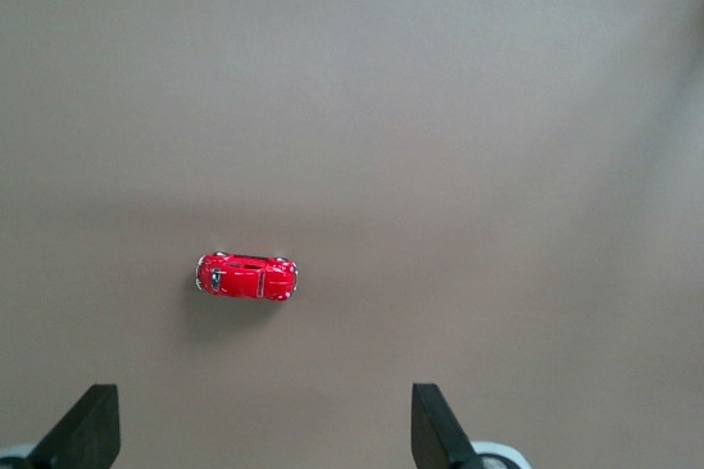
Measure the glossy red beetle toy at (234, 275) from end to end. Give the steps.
True size ≈ 11.0 cm
Endpoints: (196, 272), (296, 281)
Apparent size = √((296 − 196)² + (281 − 272)²) = 100 px
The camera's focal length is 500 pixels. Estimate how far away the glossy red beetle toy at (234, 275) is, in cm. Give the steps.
Depth = focal length × true size ÷ apparent size = 500 × 11.0 ÷ 100 = 55.0 cm
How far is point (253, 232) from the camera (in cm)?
56.5
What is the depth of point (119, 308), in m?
0.567
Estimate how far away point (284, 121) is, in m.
0.544
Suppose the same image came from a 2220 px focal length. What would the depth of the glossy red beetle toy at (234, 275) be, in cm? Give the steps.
Depth = focal length × true size ÷ apparent size = 2220 × 11.0 ÷ 100 = 244.2 cm
